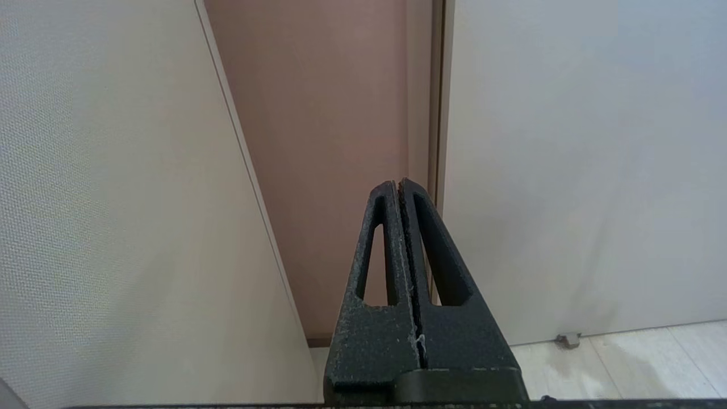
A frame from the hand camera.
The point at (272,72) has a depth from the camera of 21.7 in.
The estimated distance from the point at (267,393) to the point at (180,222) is 11.9 in.
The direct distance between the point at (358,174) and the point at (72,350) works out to 19.4 in.
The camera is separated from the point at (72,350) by 7.9 in.
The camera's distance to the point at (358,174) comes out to 25.5 in.
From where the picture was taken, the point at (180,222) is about 12.6 in away.
